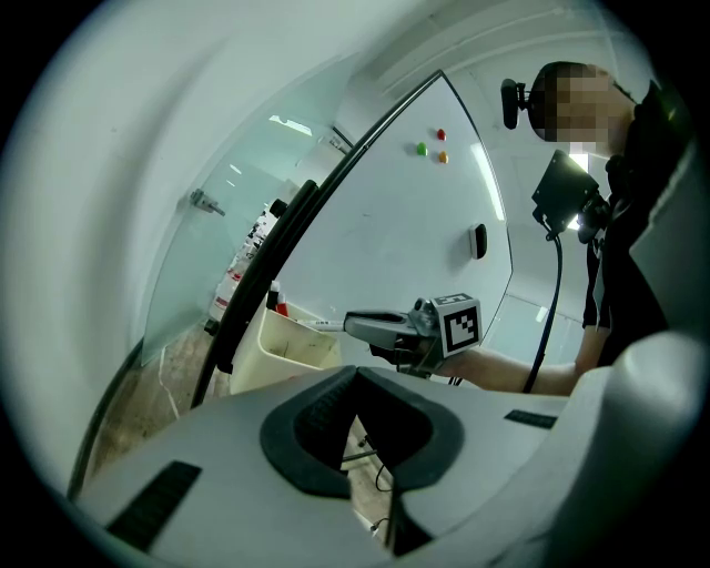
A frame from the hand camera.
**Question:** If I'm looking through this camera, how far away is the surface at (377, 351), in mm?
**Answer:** 248 millimeters.

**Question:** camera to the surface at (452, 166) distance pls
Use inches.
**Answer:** 13.4 inches.

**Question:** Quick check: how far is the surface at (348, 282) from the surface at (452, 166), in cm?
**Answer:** 39.4 centimeters.

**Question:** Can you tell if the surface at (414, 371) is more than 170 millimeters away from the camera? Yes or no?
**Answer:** Yes.

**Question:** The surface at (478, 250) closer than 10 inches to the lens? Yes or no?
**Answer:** No.

